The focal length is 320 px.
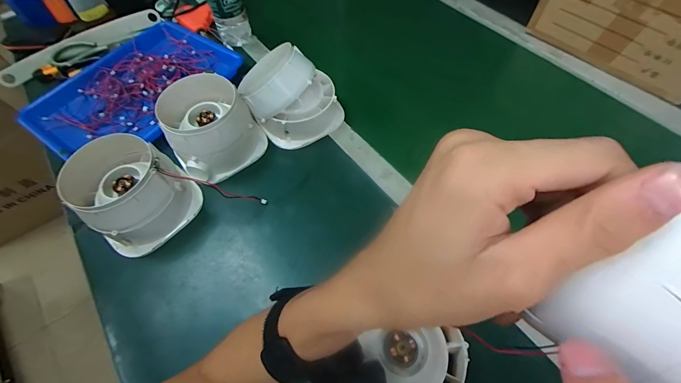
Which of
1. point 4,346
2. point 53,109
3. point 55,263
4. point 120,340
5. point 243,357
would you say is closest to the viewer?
point 243,357

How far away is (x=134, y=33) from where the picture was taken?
65.8 cm

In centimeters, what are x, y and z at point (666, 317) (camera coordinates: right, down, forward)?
(10.5, 4.1, 10.3)

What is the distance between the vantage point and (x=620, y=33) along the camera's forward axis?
1.709 ft

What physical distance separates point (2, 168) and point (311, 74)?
1.237m

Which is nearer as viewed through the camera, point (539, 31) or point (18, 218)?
point (539, 31)

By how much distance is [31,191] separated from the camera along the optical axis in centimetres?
118.9

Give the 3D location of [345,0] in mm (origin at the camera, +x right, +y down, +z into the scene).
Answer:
(15, -594, 994)

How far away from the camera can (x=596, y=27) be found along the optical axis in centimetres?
54.0

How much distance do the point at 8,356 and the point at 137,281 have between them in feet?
3.882

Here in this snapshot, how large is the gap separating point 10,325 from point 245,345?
135.9 cm

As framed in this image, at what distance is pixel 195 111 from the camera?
1.583 feet

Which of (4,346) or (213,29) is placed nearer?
(213,29)

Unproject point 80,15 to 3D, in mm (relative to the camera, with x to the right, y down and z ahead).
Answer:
(-534, -361, 655)

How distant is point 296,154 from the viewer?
20.67 inches

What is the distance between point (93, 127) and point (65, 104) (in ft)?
0.314

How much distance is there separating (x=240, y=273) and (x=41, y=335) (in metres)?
1.207

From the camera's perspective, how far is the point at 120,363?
1.205 feet

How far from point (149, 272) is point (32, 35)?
26.54 inches

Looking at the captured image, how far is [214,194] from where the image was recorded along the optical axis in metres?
0.480

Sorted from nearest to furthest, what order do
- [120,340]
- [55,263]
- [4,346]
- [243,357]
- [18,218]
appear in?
[243,357] < [120,340] < [4,346] < [18,218] < [55,263]

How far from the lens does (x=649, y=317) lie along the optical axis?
106 millimetres

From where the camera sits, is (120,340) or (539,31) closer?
(120,340)
